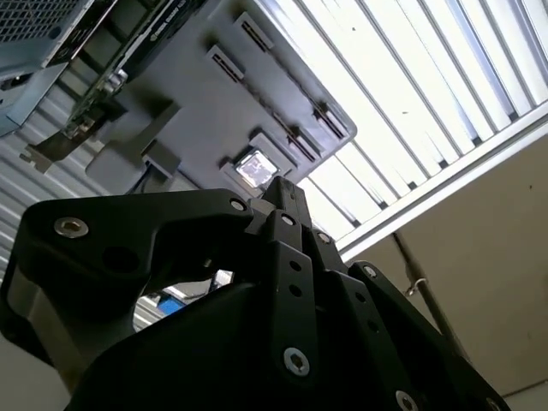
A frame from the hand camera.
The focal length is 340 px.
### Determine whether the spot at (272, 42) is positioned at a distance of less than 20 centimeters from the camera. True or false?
False

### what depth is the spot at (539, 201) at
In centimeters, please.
114.6 centimeters

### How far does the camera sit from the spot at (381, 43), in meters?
0.310 meters

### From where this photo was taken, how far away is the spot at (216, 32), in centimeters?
29.7 centimeters

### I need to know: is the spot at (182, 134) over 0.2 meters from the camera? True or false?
True

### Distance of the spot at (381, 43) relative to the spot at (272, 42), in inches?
4.0 inches

